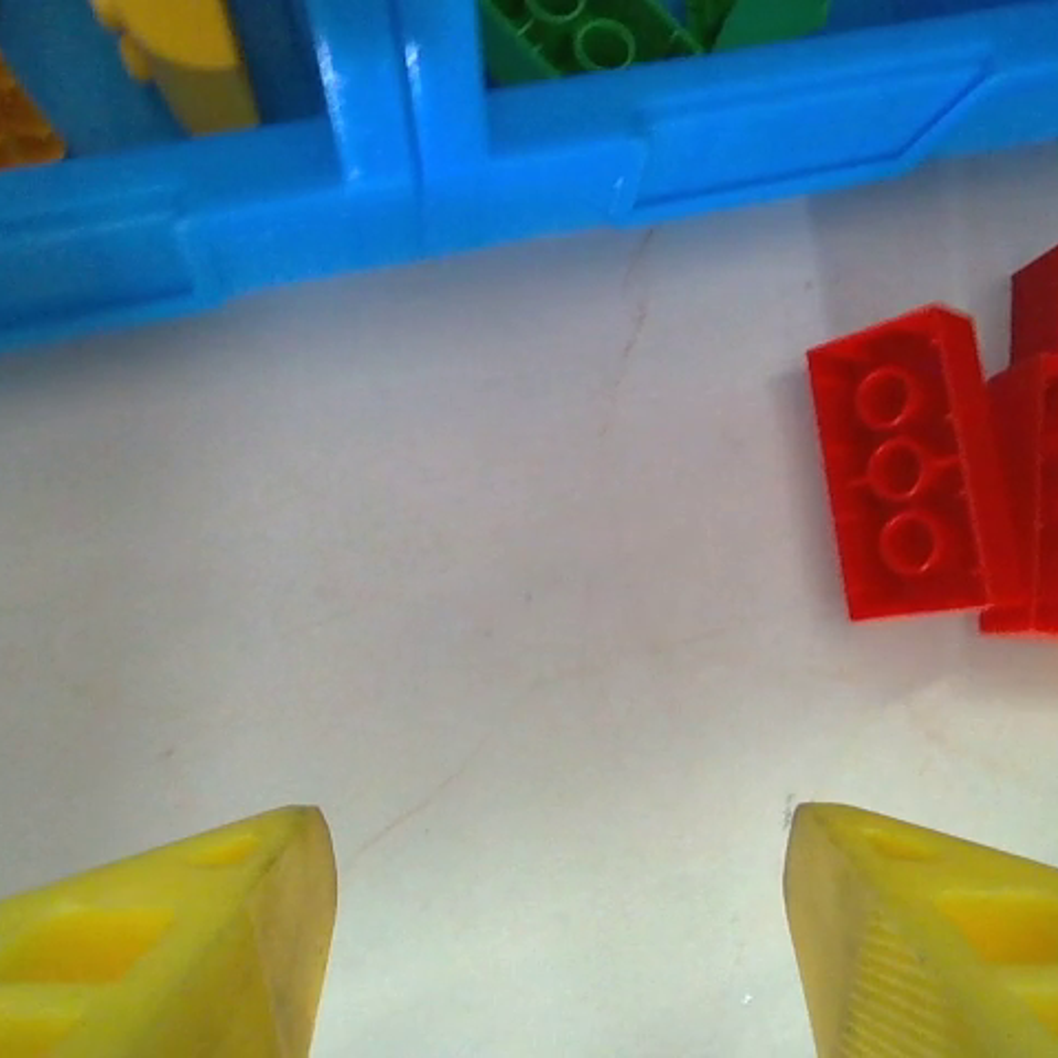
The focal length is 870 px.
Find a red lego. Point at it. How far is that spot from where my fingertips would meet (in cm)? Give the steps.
Where the fingertips would meet: pixel (560, 850), depth ≈ 9.4 cm
Red lego: pixel (924, 527), depth ≈ 18.3 cm
Ahead = object depth − fingertip depth = 18.3 − 9.4 = 8.9 cm
Right of the fingertips ≈ 7.9 cm
Down from the fingertips ≈ -3.5 cm
Total distance = √(ahead² + right² + down²) = √(8.9² + 7.9² + (-3.5)²) = 12.4 cm
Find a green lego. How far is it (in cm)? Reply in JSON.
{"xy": [532, 38], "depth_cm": 19.2}
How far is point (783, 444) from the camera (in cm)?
20.7
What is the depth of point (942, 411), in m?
0.181
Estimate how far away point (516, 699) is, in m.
0.190
